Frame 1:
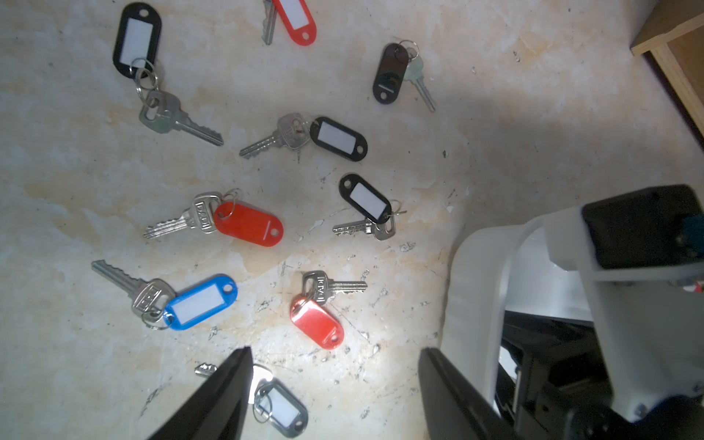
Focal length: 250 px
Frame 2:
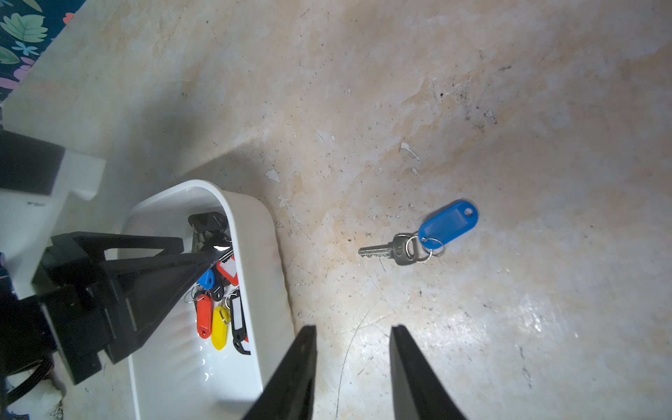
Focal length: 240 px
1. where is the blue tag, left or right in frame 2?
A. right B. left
A. right
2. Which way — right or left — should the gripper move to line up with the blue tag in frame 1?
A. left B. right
A. left
